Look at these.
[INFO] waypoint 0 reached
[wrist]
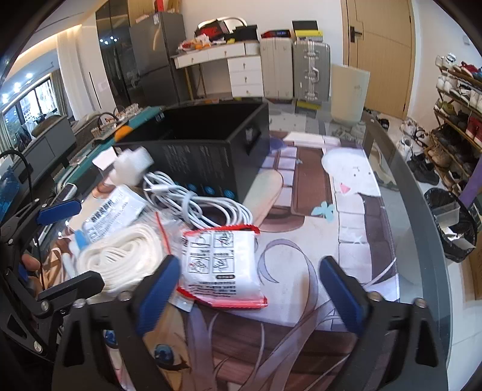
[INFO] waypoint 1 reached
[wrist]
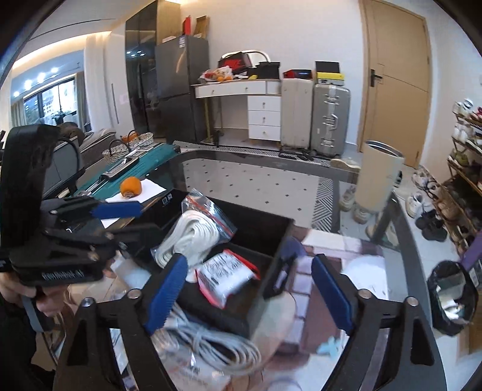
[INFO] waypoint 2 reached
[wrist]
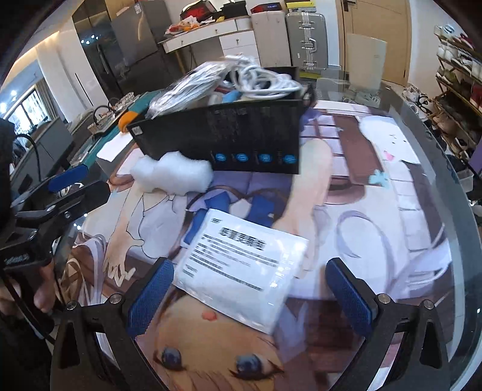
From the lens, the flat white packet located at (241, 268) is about 12 cm away.
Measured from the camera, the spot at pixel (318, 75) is 131 cm away.
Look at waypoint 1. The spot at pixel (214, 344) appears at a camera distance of 14 cm.
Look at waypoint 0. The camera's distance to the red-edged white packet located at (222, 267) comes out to 12 cm.
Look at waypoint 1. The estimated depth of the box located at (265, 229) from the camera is 21 cm.
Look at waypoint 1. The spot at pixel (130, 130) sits 250 cm from the camera.
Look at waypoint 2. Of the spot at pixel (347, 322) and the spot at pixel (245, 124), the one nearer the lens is the spot at pixel (347, 322).
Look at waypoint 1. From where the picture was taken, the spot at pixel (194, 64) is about 161 cm away.
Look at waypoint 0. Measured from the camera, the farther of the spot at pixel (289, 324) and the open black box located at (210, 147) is the open black box located at (210, 147).
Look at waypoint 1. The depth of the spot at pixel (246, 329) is 12 cm.
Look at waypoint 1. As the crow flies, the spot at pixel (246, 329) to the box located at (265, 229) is 12 cm.
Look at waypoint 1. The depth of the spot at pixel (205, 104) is 197 cm.
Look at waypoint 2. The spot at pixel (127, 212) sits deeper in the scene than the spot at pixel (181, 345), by 8 cm.
